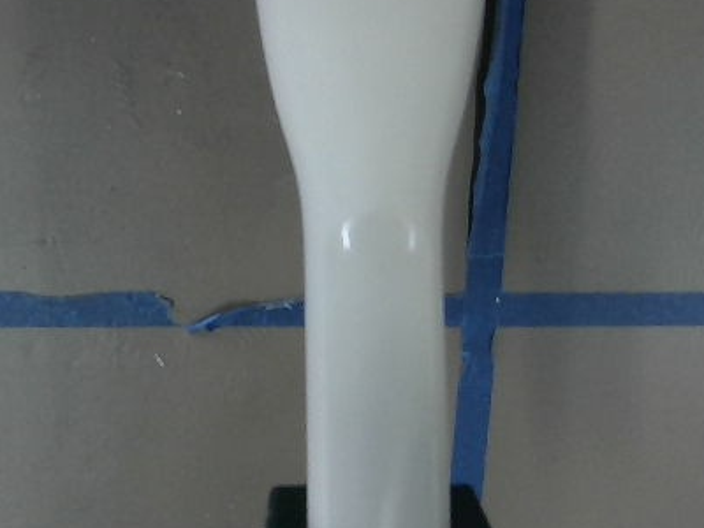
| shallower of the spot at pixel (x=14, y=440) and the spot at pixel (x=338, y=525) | the spot at pixel (x=338, y=525) |
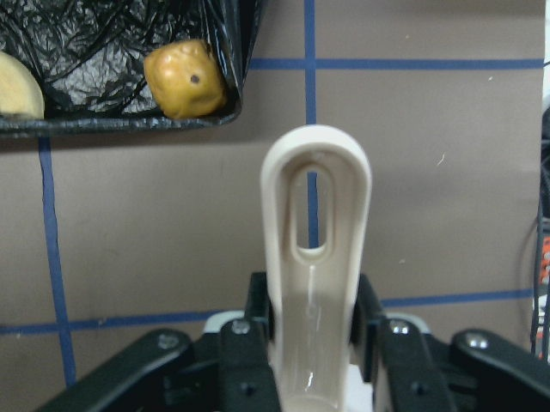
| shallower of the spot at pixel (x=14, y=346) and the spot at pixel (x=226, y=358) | the spot at pixel (x=226, y=358) |
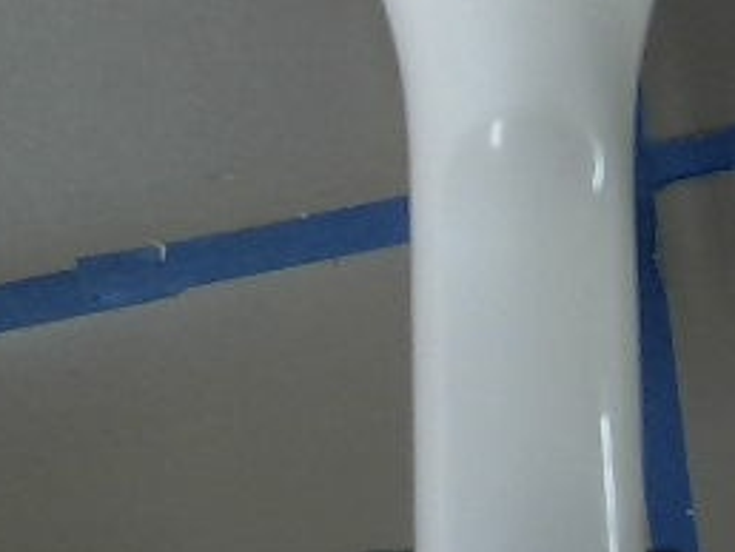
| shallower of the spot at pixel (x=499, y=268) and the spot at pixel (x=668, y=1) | the spot at pixel (x=499, y=268) |
